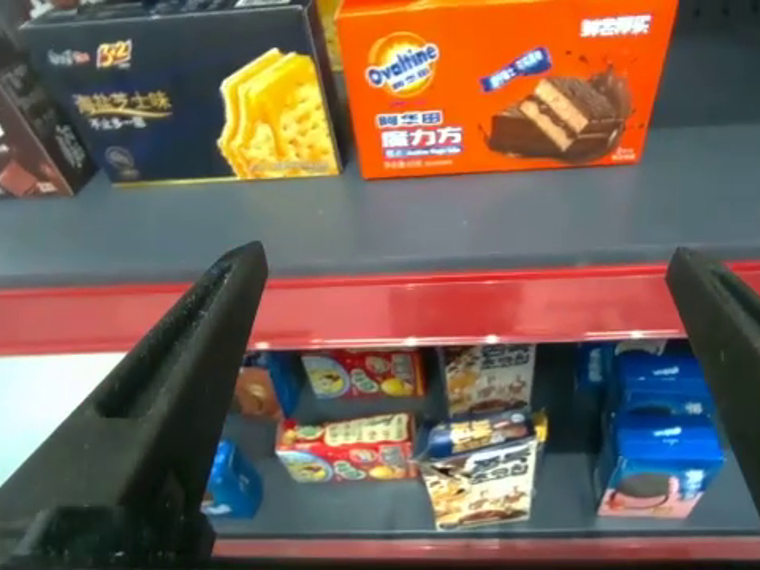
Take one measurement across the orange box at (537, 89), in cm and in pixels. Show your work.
Physical span: about 17.4 cm
Edges: (349, 89), (656, 89)
Apparent span = 656 - 349 = 307 px
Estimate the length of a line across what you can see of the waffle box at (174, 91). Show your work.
Physical span: about 16.8 cm
Edges: (54, 97), (331, 84)
Apparent span = sqrt((331 - 54)^2 + (97 - 84)^2) = 277 px
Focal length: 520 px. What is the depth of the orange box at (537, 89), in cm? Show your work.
Depth = focal length * physical span / apparent span = 520 * 17.4 / 307 = 29.5 cm
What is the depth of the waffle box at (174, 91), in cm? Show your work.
Depth = focal length * physical span / apparent span = 520 * 16.8 / 277 = 31.5 cm
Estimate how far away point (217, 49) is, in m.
0.283
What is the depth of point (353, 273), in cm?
28.9
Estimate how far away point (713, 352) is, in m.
0.107
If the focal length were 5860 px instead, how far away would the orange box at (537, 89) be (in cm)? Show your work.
Depth = focal length * physical span / apparent span = 5860 * 17.4 / 307 = 332.1 cm
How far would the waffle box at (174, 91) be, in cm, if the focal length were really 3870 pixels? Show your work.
Depth = focal length * physical span / apparent span = 3870 * 16.8 / 277 = 234.7 cm
